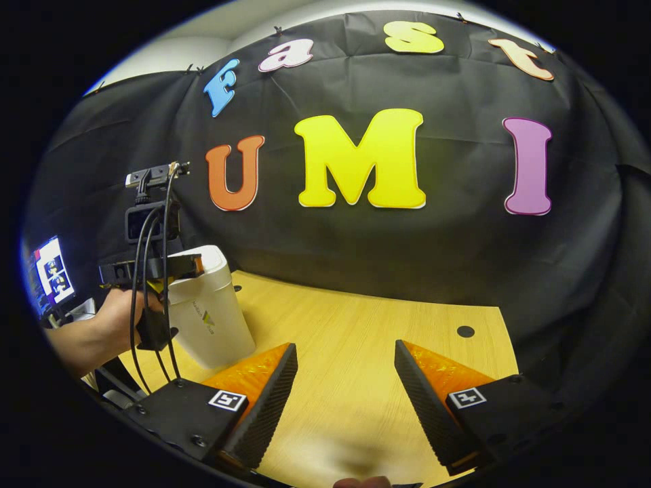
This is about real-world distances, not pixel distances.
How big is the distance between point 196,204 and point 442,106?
1008 mm

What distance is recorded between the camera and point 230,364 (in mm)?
449

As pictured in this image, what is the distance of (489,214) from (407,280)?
1.099ft

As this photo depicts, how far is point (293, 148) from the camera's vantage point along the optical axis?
0.60m

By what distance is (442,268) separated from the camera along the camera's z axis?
55.8 cm

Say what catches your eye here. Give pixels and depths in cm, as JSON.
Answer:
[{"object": "white bin", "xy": [209, 318], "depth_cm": 39.6}]

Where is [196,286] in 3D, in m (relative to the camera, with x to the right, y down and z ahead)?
(-0.249, 0.089, 0.358)

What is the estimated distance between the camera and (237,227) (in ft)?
2.58

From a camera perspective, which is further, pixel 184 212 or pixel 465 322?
pixel 184 212

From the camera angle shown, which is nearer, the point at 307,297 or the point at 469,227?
the point at 469,227

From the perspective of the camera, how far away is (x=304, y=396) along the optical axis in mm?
353

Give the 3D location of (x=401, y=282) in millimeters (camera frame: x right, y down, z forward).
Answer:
(235, 138, 638)

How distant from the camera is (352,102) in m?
0.49

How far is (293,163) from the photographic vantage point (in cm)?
61.7

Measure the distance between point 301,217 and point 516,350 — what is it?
1.04m

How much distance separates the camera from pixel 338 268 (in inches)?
27.45

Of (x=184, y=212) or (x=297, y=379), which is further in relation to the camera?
(x=184, y=212)

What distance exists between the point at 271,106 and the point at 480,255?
847mm
